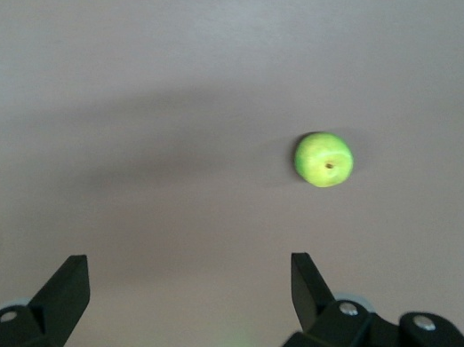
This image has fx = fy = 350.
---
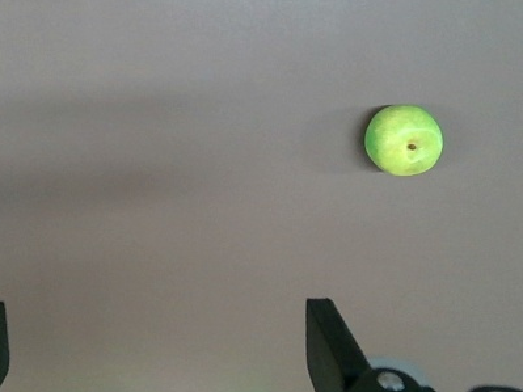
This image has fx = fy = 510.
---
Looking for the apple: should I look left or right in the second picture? Right
